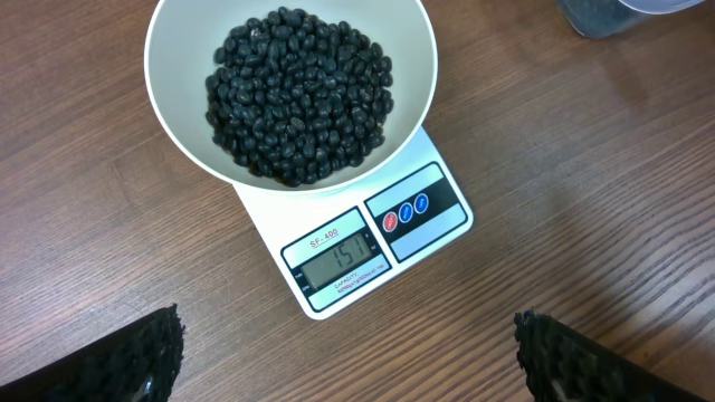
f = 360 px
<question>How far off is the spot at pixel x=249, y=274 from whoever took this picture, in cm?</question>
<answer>28.5 cm</answer>
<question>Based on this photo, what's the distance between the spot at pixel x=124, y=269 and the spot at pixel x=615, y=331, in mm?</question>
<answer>401 mm</answer>
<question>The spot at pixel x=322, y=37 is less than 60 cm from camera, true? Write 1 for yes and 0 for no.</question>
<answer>1</answer>
